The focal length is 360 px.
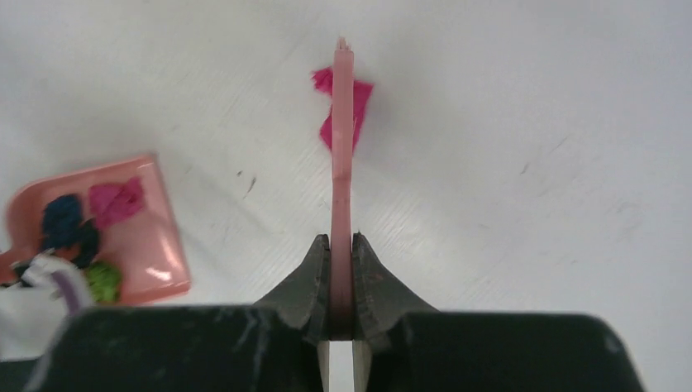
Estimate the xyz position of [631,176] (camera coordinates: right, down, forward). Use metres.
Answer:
(0.276, -0.019, 0.342)

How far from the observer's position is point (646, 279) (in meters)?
0.353

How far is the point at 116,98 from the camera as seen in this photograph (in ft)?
1.139

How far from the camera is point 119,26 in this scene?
13.36 inches

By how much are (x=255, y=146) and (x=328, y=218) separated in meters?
0.100

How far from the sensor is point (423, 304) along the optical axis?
0.082 meters

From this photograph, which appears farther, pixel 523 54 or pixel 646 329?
pixel 646 329

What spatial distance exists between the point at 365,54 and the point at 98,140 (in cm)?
27.8

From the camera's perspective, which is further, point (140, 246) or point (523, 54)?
point (140, 246)

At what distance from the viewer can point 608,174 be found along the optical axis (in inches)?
13.48

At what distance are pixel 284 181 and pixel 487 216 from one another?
203mm

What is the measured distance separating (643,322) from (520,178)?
0.199m

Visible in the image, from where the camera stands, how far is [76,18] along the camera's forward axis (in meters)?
0.340

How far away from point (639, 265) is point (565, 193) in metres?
0.107

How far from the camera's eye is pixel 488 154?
0.343 m

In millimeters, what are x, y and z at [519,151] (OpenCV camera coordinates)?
(166, -43, 342)

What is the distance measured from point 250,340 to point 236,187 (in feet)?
1.108

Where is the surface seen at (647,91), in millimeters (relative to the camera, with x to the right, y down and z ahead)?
(283, -98, 332)

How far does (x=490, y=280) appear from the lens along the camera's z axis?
35.7cm

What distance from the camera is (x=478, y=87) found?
0.335 metres
